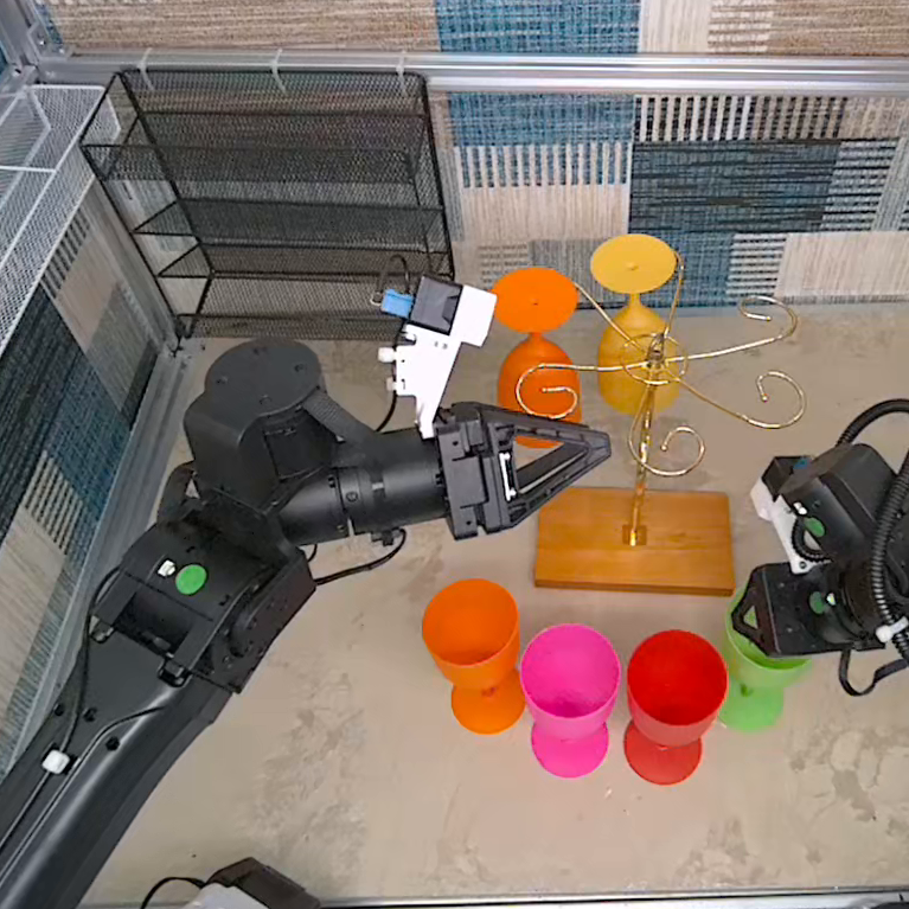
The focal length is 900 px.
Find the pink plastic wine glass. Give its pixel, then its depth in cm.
(571, 673), 81.6 cm
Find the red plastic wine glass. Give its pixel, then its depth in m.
(677, 679), 0.780 m
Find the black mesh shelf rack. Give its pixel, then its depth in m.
(218, 173), 1.077 m
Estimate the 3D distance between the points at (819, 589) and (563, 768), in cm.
36.9
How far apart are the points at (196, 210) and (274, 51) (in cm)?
26.0
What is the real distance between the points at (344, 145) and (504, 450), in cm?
69.4
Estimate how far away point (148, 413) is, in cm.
119.5
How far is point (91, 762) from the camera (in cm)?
41.3
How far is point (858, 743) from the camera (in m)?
0.870
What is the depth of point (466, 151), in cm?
108.4
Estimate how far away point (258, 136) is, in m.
1.047
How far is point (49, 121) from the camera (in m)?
0.947
